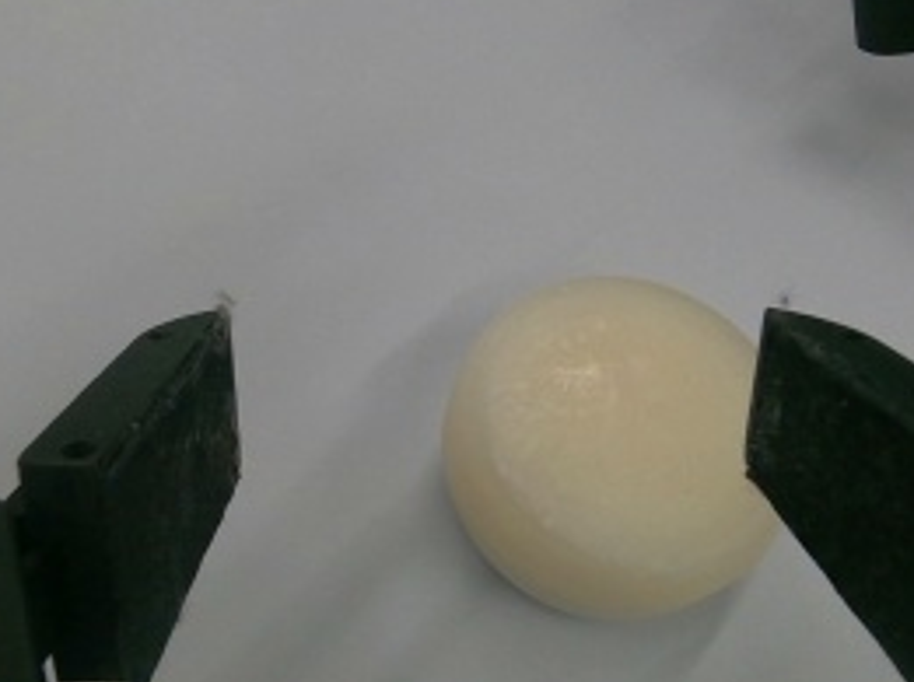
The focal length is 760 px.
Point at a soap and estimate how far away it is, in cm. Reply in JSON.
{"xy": [611, 508], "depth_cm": 13.2}
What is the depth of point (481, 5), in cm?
26.5
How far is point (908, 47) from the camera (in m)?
0.206
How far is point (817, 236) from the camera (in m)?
0.214
